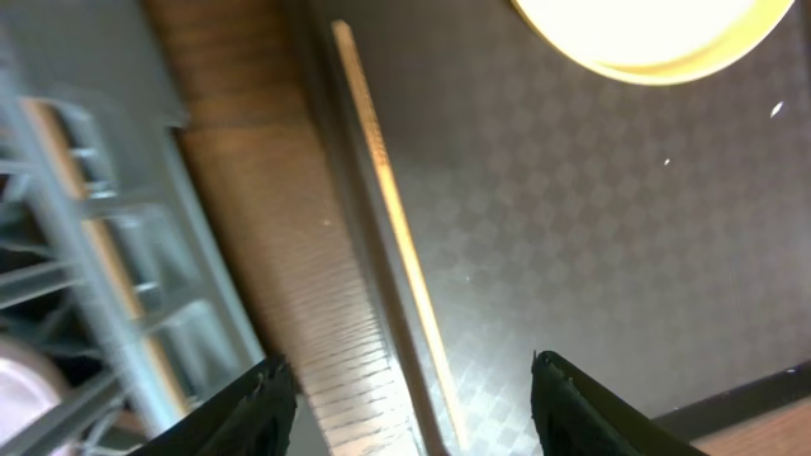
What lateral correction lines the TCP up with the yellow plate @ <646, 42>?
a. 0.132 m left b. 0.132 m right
b

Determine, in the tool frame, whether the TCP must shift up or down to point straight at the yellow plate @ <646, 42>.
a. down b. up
b

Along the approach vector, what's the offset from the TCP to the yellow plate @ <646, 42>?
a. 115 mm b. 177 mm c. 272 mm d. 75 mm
b

